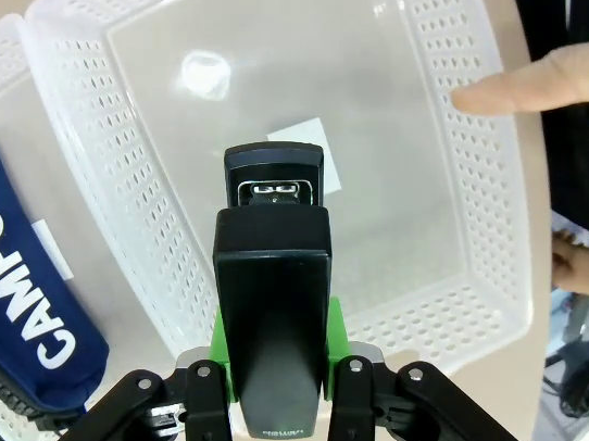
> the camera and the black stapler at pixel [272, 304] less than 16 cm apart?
Yes
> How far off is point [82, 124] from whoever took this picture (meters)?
Its depth is about 0.169 m.
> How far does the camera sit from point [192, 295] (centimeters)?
I'd estimate 23.6 cm.
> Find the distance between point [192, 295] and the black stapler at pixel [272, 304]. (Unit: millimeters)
Close to 155 mm.
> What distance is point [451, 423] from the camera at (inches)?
Maybe 3.1 in.
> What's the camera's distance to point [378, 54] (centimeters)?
Roughly 23.1 cm from the viewpoint.
